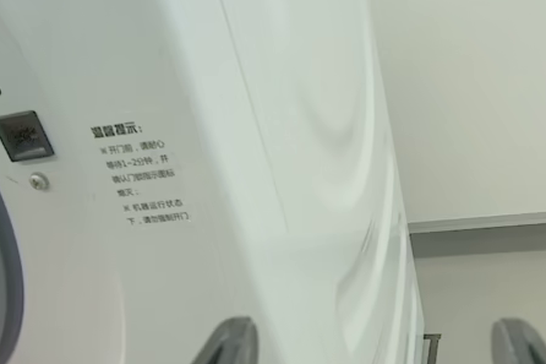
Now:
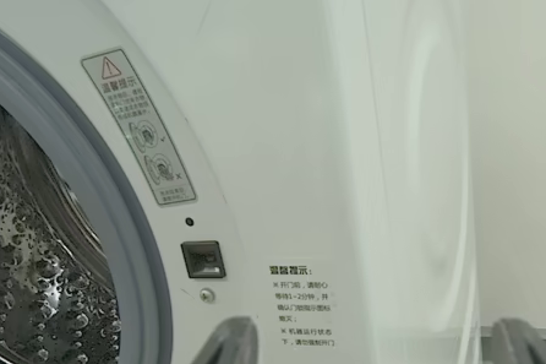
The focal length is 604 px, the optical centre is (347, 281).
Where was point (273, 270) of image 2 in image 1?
[97, 132]
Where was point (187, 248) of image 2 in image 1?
[1, 124]
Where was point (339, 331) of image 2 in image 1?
[190, 200]
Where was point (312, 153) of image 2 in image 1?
out of view
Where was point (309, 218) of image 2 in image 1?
[124, 59]
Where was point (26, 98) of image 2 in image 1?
out of view
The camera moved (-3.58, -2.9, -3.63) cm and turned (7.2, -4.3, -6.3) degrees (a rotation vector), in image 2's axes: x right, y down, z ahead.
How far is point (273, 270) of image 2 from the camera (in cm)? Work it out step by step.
Match in image 1: (97, 132)
Lens distortion: small
Corrected for the turn = (97, 132) rotated by (-7.2, 4.3, 6.3) degrees = (167, 191)
Shift in x = 167 - 273 = -106 px
Pixels from centre = 167 - 347 = -180 px
Depth = (focal length × move right - pixels from centre × move ahead) / shift = (604 × (-3.58) - (-180) × (-3.63)) / (-106) = (-2162.32 - 653.4) / (-106) = -2815.72 / (-106) = 26.6 cm
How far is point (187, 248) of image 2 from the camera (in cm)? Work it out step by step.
Match in image 1: (1, 124)
Lens distortion: small
Corrected for the turn = (1, 124) rotated by (-7.2, 4.3, 6.3) degrees = (81, 175)
Shift in x = 81 - 187 = -106 px
Pixels from centre = 81 - 347 = -266 px
Depth = (focal length × move right - pixels from centre × move ahead) / shift = (604 × (-3.58) - (-266) × (-3.63)) / (-106) = (-2162.32 - 965.58) / (-106) = -3127.9 / (-106) = 29.5 cm
